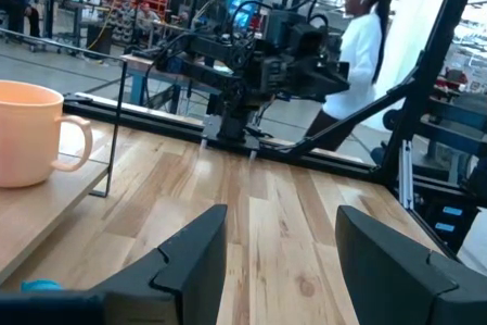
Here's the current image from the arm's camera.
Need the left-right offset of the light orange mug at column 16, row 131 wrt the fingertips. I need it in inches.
left by 9.0 in
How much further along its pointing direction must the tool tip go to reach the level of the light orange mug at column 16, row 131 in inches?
about 8.2 in
